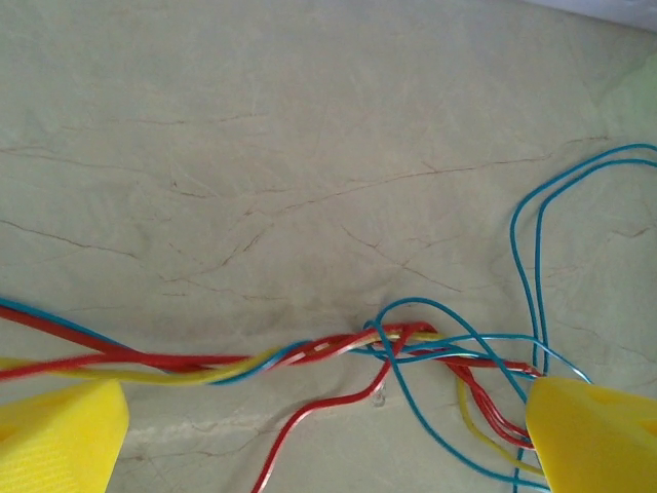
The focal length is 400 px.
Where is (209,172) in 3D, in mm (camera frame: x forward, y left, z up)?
(132, 37, 25)

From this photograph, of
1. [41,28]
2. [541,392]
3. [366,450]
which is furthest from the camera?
[366,450]

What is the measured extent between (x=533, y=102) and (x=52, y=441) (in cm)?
19.8

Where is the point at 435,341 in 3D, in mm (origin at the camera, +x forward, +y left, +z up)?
(162, -46, -38)

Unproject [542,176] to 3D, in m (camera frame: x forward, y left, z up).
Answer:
(0.178, -0.098, 0.032)

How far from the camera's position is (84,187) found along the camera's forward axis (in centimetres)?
12.1

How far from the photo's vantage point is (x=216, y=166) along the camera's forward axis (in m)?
0.133

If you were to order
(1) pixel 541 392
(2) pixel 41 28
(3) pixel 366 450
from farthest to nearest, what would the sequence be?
(3) pixel 366 450 → (2) pixel 41 28 → (1) pixel 541 392

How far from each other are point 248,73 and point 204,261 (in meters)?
0.064

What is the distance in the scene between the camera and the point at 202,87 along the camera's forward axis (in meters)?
0.129

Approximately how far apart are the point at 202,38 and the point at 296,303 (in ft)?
0.306

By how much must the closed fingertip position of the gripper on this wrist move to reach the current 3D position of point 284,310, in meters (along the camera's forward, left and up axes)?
(0.052, 0.014, 0.013)

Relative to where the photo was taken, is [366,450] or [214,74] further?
[366,450]

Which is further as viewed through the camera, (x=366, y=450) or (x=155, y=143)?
(x=366, y=450)

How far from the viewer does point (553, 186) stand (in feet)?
0.594

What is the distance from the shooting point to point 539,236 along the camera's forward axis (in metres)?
0.180

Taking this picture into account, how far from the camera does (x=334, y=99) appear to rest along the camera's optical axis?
5.66 inches

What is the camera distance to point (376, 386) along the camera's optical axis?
0.514 ft

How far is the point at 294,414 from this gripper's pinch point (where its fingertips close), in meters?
0.063

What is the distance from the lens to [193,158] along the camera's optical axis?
0.427ft

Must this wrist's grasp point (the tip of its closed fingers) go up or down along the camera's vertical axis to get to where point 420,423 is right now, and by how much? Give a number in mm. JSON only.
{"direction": "down", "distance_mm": 38}

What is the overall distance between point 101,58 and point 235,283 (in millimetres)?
80

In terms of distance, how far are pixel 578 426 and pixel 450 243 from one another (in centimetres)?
9.6

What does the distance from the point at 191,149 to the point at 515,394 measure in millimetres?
173

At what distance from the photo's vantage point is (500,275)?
17.5 cm

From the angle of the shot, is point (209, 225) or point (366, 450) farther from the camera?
point (366, 450)

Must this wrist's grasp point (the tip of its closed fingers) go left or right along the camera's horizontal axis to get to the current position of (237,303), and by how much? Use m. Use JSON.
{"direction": "left", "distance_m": 0.030}
